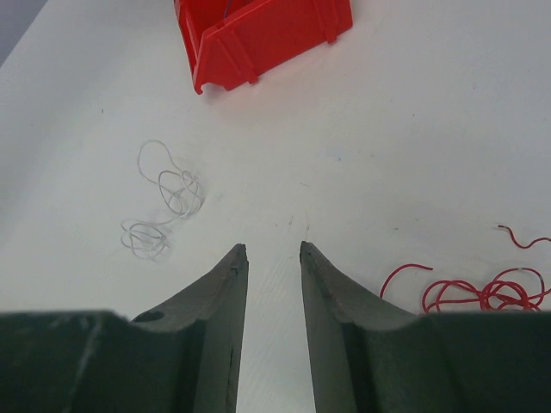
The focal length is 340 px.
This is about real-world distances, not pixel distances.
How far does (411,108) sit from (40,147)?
461 mm

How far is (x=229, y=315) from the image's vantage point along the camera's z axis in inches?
3.43

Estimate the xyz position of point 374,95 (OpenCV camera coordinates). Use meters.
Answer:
(0.089, -0.104, 0.302)

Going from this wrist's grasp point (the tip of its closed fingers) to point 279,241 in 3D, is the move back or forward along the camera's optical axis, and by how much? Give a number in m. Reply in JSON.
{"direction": "forward", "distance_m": 0.138}

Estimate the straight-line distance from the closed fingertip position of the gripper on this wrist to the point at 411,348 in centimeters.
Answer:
11.5

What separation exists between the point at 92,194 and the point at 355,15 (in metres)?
0.344

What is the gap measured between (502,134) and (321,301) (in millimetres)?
248

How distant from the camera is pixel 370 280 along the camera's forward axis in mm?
252

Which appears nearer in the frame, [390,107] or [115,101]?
[390,107]

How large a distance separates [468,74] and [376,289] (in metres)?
0.197

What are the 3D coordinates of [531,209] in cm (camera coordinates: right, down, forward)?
(17.8, -0.1, 23.2)

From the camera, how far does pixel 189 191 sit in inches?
13.24

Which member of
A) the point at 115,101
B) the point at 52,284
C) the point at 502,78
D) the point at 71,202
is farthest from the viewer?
the point at 115,101

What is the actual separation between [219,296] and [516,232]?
0.230 meters

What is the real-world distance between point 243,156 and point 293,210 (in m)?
0.080

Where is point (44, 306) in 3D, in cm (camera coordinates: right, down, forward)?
(-24.5, 10.1, 35.0)

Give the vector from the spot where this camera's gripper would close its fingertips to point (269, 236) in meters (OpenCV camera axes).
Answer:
(-0.004, 0.004, 0.142)

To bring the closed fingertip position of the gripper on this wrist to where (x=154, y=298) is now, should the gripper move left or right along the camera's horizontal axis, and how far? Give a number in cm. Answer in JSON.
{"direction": "left", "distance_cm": 11.1}

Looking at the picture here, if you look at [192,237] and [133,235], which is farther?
[133,235]

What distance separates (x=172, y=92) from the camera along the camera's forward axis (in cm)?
39.3

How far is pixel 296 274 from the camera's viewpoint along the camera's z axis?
272mm

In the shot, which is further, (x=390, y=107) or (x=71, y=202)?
(x=71, y=202)

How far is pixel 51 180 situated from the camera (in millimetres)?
415

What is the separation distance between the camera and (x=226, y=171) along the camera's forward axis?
0.329m

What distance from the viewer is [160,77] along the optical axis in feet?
1.346

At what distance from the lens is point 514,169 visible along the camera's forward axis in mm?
244

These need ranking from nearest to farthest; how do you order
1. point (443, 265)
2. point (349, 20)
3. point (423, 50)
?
point (443, 265) < point (423, 50) < point (349, 20)
